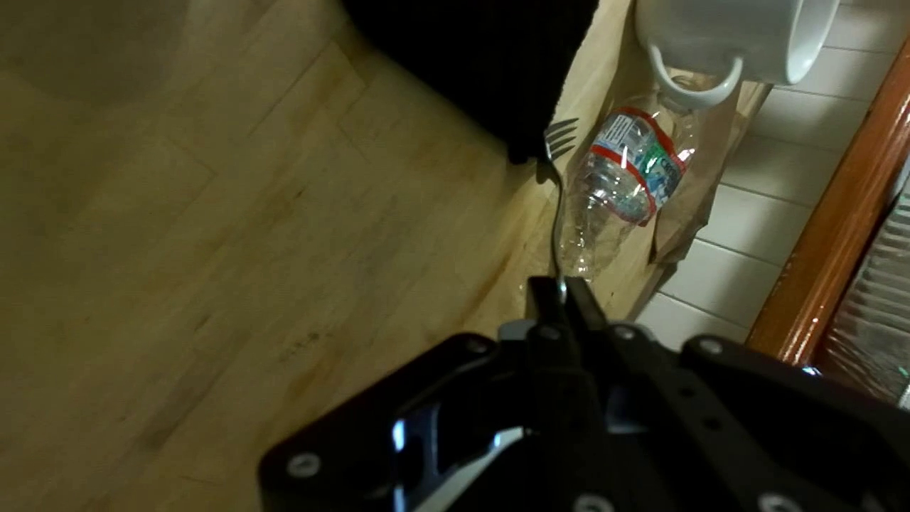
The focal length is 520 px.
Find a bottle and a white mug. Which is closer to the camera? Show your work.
Bottle: at (623, 182), depth ≈ 32.1 cm
White mug: at (741, 40), depth ≈ 28.5 cm
Depths: 28.5 < 32.1
Closer to the camera: white mug
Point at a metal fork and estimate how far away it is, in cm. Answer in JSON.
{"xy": [557, 134], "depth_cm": 31.7}
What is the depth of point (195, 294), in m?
0.187
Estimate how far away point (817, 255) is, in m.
0.389
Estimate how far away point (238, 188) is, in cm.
18.5
